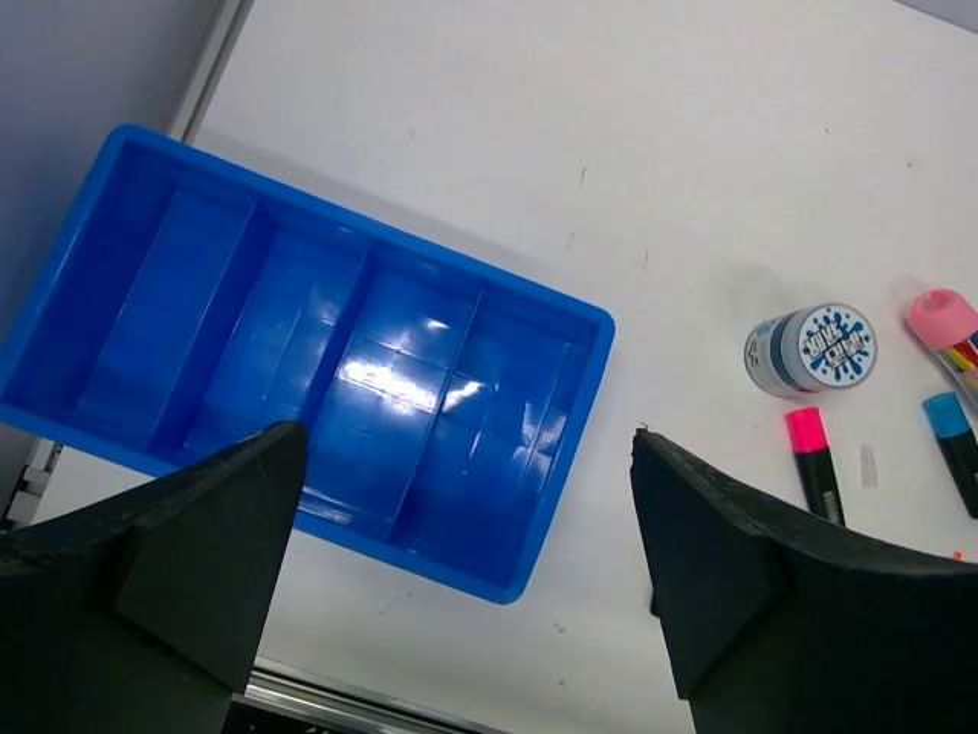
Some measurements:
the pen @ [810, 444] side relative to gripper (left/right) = right
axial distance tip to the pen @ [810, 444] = 17.7 centimeters
